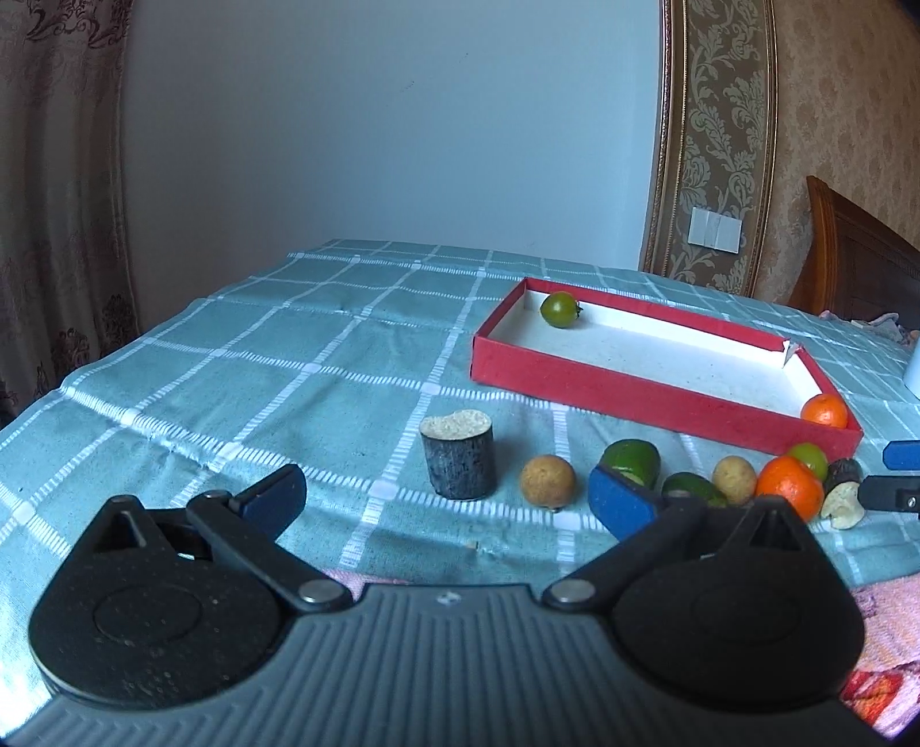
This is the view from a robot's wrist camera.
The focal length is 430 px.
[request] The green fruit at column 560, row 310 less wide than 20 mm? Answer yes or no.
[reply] No
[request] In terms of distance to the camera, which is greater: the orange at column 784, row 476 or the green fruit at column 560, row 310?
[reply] green fruit
